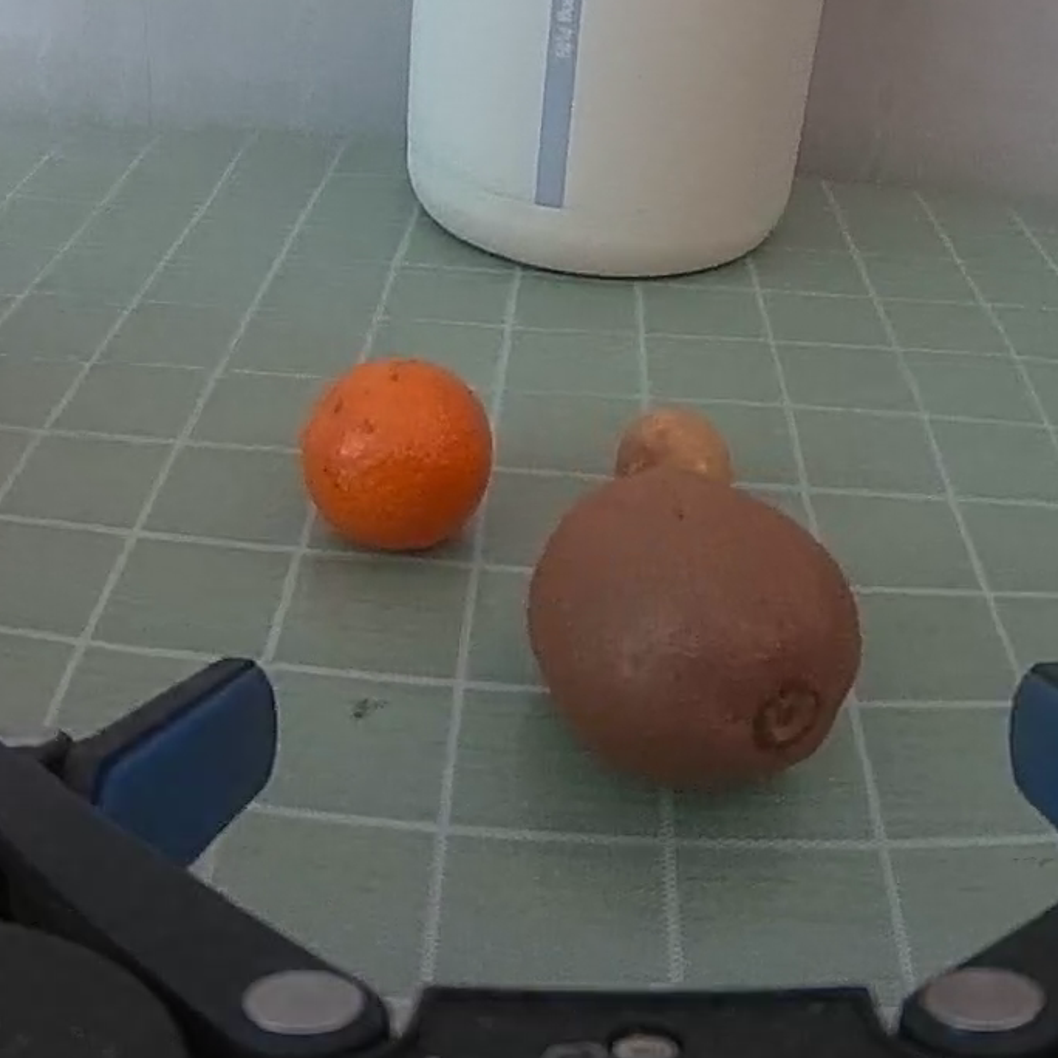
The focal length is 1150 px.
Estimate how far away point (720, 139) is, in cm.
32.4
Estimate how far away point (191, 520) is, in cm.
22.7
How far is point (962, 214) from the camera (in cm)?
41.5
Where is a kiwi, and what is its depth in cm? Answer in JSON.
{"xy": [695, 634], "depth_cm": 16.5}
